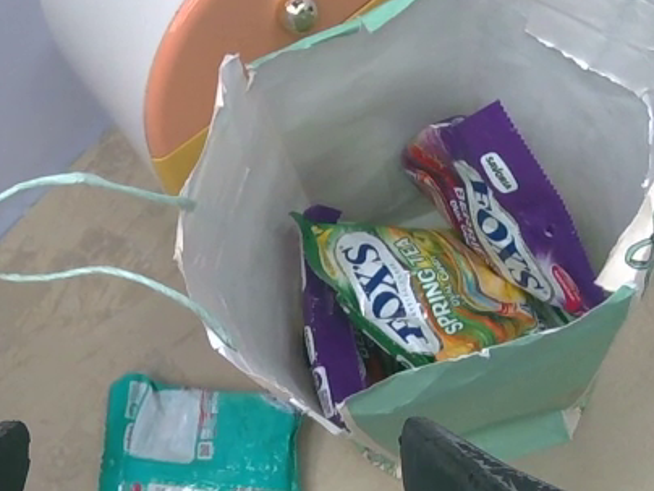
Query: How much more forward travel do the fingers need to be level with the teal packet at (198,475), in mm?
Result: ~144 mm
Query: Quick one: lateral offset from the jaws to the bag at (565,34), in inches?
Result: 6.0 in to the right
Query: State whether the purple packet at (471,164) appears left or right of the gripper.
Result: right
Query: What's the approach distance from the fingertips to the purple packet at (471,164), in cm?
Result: ~18.8 cm
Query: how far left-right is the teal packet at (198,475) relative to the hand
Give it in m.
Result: 0.026 m to the left
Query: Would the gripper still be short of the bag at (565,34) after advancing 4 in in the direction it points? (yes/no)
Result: yes
